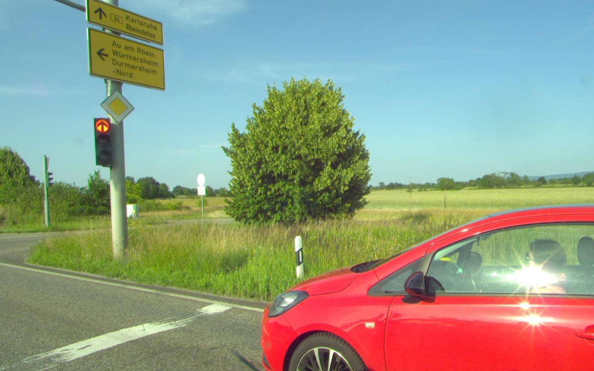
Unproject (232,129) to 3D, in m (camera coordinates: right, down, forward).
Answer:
(-2.90, -2.44, 18.78)

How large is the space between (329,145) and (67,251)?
10.2m

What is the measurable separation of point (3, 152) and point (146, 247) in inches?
1553

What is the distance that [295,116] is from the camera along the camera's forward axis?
1779 centimetres

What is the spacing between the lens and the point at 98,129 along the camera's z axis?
10.3m

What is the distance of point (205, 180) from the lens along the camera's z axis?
833 inches

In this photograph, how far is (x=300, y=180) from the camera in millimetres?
17755

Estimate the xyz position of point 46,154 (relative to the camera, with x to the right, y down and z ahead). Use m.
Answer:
(-14.22, -1.69, 24.24)

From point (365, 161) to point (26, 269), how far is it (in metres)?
12.8

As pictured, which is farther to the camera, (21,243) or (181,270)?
(21,243)

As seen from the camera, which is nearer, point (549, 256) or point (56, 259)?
point (549, 256)

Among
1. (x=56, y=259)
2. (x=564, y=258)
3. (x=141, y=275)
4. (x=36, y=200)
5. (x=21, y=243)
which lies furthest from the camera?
(x=36, y=200)

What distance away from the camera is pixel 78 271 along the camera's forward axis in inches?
372

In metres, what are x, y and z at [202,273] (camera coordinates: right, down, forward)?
(-1.90, 1.72, 8.30)

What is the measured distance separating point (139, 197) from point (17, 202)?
52.7m

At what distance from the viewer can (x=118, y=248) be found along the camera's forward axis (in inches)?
405

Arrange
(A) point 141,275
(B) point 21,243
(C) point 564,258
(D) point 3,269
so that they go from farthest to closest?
(B) point 21,243 > (D) point 3,269 > (A) point 141,275 > (C) point 564,258

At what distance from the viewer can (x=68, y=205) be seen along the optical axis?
29.4 m

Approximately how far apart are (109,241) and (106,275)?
269 centimetres

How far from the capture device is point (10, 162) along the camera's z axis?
1602 inches

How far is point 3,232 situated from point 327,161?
17192mm

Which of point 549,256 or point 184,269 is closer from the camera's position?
point 549,256

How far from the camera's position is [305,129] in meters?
17.5
